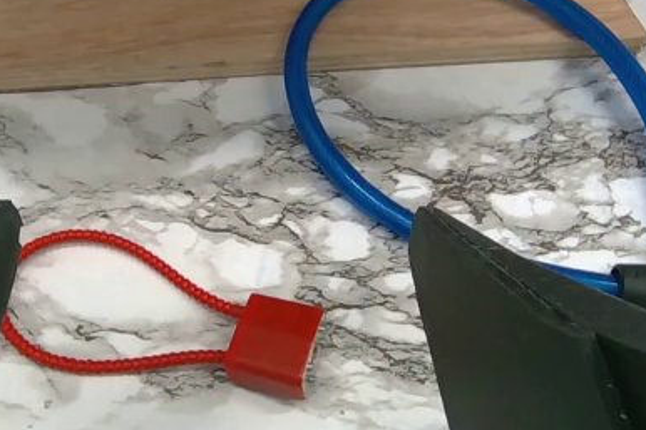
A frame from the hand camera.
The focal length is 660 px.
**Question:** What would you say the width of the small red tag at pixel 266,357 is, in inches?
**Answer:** Best guess: 1.2 in.

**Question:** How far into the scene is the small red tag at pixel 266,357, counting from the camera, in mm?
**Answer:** Roughly 240 mm.

